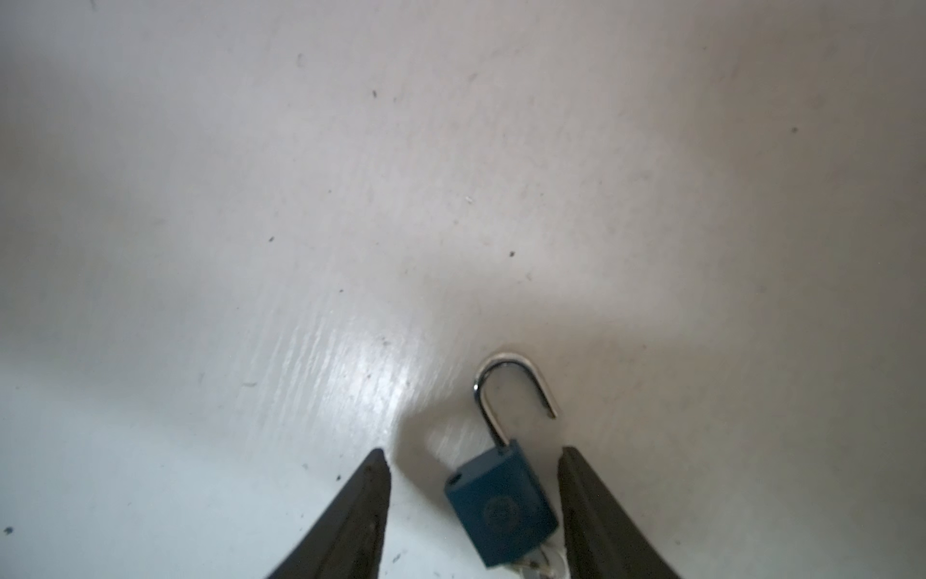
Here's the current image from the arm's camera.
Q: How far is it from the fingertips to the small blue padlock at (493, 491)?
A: I estimate 0.9 centimetres.
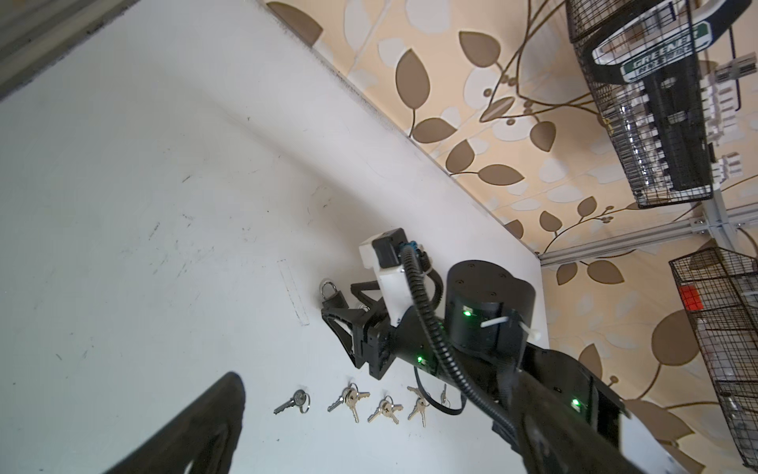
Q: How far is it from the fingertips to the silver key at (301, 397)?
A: I estimate 29.0 centimetres.
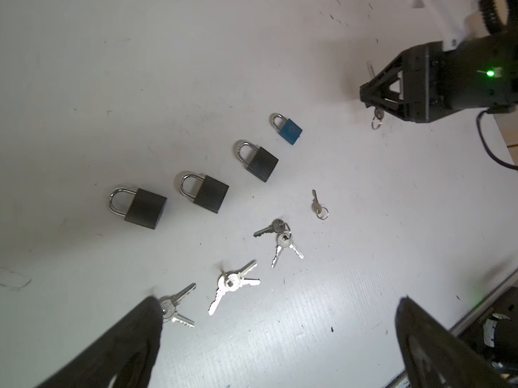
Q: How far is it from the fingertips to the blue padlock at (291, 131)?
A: I estimate 23.8 centimetres.
